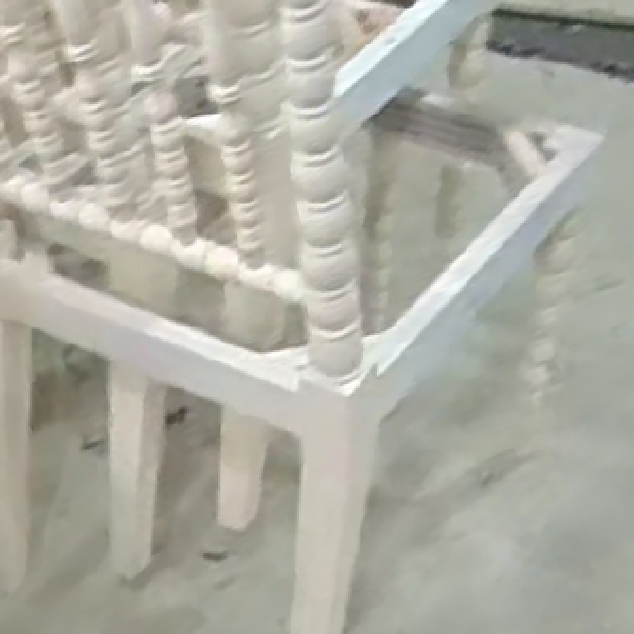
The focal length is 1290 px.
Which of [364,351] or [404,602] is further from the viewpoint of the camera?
[404,602]

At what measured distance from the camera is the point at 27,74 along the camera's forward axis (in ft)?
3.200

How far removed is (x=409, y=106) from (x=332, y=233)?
0.503 m

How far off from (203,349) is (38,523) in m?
0.488

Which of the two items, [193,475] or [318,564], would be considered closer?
[318,564]

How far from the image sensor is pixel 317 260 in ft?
2.988

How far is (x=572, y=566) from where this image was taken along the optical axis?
1463mm

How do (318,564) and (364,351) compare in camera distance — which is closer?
(364,351)

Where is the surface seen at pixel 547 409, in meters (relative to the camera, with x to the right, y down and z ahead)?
(0.273, 0.111, 1.577)

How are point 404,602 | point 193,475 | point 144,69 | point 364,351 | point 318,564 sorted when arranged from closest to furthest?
point 144,69 → point 364,351 → point 318,564 → point 404,602 → point 193,475

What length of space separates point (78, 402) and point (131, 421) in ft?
1.239

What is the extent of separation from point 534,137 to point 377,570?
18.39 inches

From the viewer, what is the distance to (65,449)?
5.198 ft

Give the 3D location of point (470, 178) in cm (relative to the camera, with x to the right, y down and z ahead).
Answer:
(17.9, -16.3, 156.8)

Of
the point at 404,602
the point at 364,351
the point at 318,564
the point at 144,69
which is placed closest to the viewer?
the point at 144,69

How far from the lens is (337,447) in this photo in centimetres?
105.0

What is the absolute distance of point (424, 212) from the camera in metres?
1.554

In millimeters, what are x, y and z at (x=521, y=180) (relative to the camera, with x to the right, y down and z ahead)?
(195, -131, 1283)

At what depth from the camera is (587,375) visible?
5.433 ft

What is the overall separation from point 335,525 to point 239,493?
21.9 cm

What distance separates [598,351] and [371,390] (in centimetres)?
71.9

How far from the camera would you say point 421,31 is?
1.254m

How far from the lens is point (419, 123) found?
1382 millimetres
